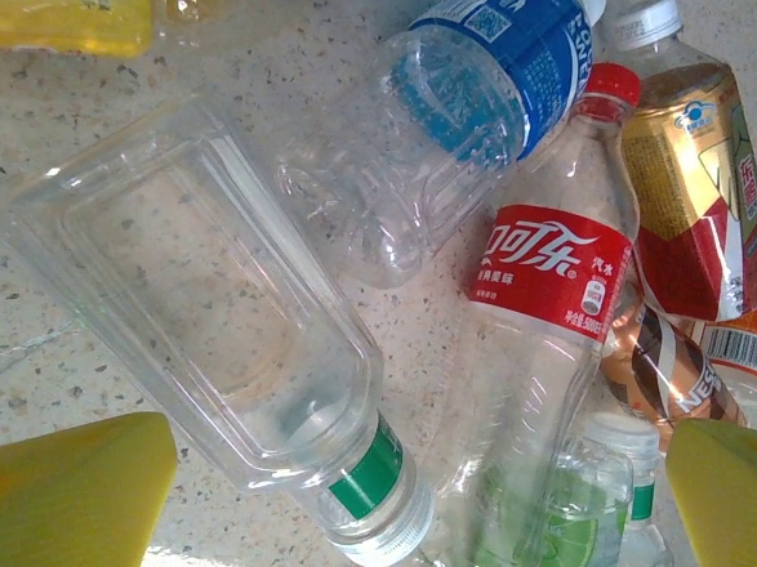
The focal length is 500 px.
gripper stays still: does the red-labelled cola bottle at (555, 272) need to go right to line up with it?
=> No.
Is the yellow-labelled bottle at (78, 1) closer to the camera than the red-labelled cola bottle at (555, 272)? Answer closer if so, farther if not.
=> closer
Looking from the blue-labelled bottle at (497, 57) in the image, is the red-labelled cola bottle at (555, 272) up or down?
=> down
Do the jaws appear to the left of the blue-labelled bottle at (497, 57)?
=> Yes.
